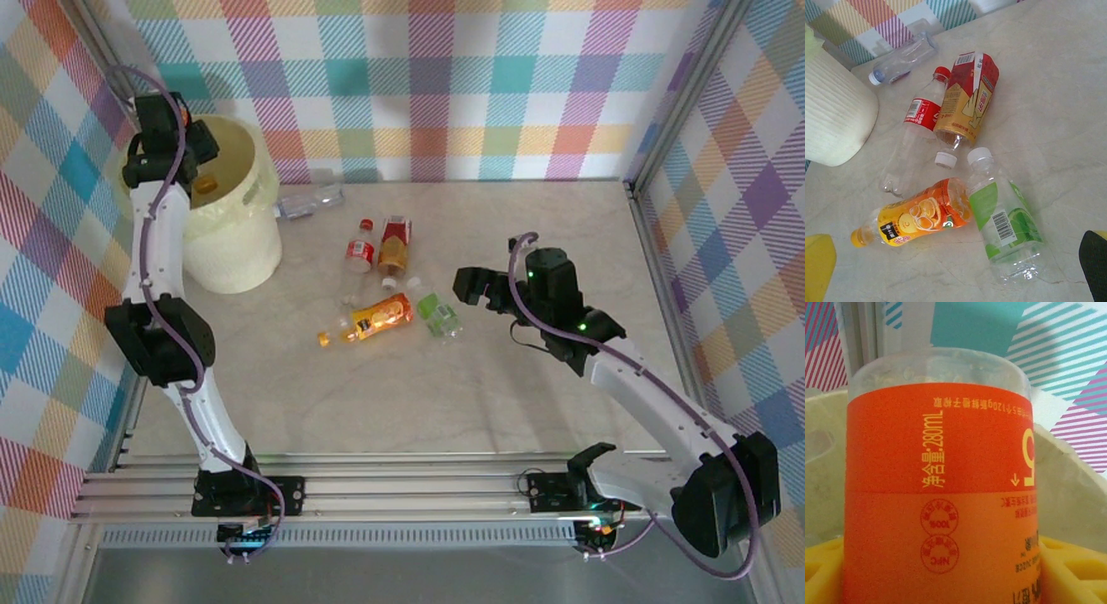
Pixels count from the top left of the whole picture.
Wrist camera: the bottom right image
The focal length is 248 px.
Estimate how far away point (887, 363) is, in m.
0.066
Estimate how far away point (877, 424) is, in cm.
6.3
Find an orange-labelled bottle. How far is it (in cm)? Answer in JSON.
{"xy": [937, 491], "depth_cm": 5.7}
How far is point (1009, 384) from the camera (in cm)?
6.8
